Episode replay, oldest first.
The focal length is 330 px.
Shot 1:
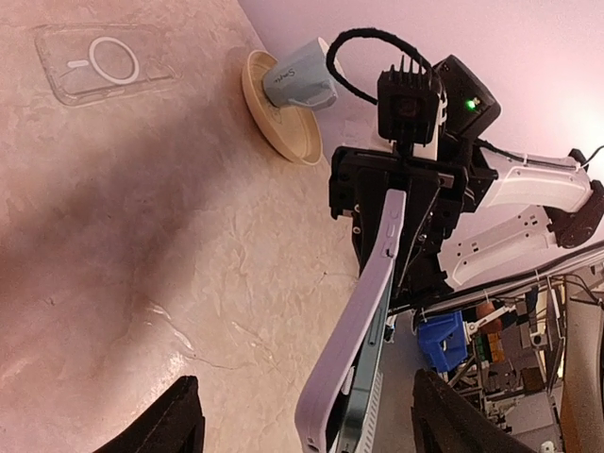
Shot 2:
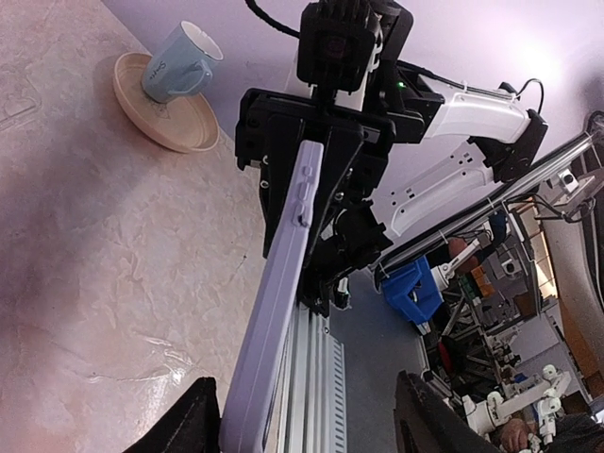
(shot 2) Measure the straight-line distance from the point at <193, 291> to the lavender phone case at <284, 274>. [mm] approximately 249 millimetres
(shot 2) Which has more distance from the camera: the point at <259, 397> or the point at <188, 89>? the point at <188, 89>
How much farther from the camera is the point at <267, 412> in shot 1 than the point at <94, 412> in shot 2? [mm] 92 millimetres
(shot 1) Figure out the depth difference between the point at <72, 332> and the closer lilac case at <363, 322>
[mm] approximately 30 millimetres
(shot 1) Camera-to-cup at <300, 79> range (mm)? approximately 440 millimetres
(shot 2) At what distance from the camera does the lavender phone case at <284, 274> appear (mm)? approximately 114 millimetres
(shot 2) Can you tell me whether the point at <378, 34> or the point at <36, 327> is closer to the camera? the point at <378, 34>
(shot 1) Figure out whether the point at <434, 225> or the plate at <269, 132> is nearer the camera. the point at <434, 225>
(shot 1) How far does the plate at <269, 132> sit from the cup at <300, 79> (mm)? approximately 97 millimetres
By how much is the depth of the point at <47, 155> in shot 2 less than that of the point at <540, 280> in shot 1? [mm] 441 millimetres
